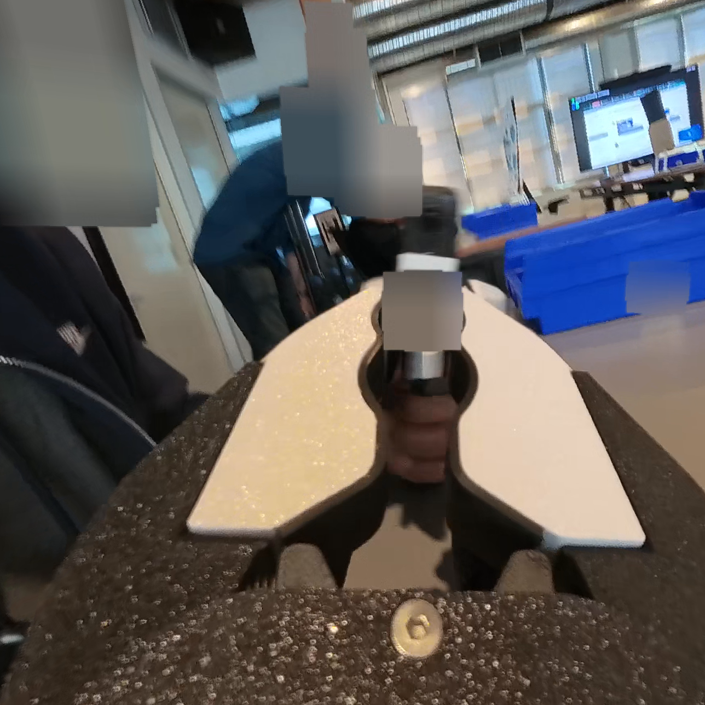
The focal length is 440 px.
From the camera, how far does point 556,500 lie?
0.218 ft

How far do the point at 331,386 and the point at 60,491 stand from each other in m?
0.262

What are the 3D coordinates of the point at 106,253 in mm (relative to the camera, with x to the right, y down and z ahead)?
(-415, -177, 826)

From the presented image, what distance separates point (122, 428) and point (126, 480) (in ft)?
0.820

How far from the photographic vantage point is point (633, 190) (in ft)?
10.923

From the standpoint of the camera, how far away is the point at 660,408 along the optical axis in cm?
28.8

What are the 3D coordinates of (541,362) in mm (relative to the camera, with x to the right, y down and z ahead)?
(43, 2, 93)

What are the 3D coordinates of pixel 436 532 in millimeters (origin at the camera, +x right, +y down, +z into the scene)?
(51, 102, 256)

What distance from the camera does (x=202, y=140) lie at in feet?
11.917

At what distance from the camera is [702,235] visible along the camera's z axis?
406mm

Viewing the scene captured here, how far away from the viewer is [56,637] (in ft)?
0.196

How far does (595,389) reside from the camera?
85mm

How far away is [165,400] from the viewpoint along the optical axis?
414 millimetres

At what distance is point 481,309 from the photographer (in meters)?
0.111

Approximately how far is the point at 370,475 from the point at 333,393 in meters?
0.021
